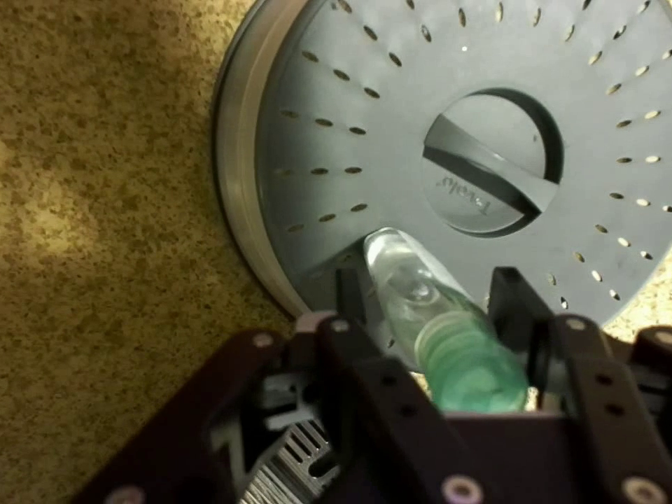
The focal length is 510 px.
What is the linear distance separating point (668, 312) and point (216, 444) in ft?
1.197

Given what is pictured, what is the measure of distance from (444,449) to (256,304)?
24.6 cm

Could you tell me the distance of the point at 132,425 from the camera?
0.320 meters

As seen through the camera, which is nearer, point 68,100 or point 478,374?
point 478,374

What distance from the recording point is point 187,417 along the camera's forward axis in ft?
0.305

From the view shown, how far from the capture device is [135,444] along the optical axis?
0.087 metres

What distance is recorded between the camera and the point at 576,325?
0.126m

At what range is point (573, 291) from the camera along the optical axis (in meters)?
0.249

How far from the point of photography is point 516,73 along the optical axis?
0.221 metres

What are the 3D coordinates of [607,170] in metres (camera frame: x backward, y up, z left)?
(-0.238, 0.038, -0.126)

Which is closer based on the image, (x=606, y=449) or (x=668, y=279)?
(x=606, y=449)

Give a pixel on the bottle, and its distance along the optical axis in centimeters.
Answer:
(405,286), 18.2 centimeters

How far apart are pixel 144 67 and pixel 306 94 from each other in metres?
0.118

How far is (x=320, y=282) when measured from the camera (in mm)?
232

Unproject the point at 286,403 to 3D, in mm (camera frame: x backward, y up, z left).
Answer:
(-117, -35, 11)

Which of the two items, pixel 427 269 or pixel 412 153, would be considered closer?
pixel 427 269

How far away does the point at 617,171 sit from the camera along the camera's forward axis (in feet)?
0.782

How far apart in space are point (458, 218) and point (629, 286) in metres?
0.096
